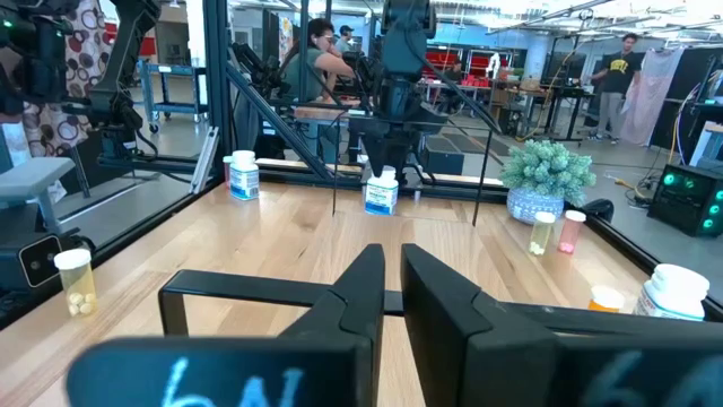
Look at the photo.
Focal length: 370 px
Q1. How far is the white cap located at (71, 259) displaced sideways from the gripper fingers?
a) left 27.8 cm
b) right 27.8 cm
A1. a

Q2. With 30 cm more along my pointing direction, would I still be short of the white cap located at (71, 259)?
a) No
b) Yes
A2. a

